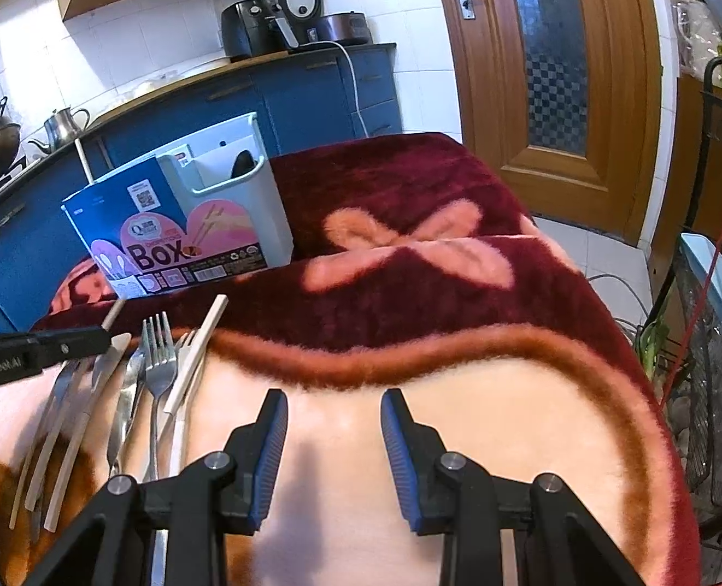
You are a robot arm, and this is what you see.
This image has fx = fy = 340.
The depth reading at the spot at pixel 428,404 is one hundred forty-three millimetres.
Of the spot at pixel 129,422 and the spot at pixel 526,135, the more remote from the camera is the spot at pixel 526,135.
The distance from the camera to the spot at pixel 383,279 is two hundred thirteen millimetres.
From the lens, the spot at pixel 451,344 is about one hundred sixty-six millimetres away.
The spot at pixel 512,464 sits one hundred thirteen millimetres from the camera.
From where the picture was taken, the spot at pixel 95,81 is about seven hundred one millimetres away.
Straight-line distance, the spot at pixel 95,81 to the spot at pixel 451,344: one thousand three hundred twenty-nine millimetres.
